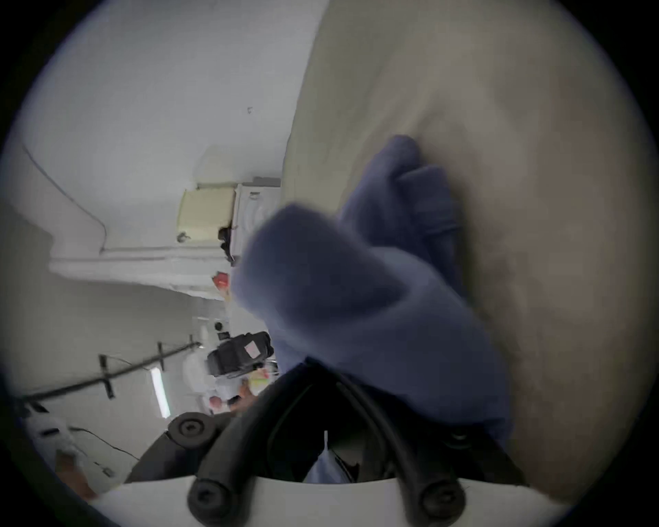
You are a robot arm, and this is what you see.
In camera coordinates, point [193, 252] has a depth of 6.2 feet.
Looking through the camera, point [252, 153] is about 3.7 feet away.
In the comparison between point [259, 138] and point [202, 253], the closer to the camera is point [259, 138].
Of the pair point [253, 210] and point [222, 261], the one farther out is point [222, 261].
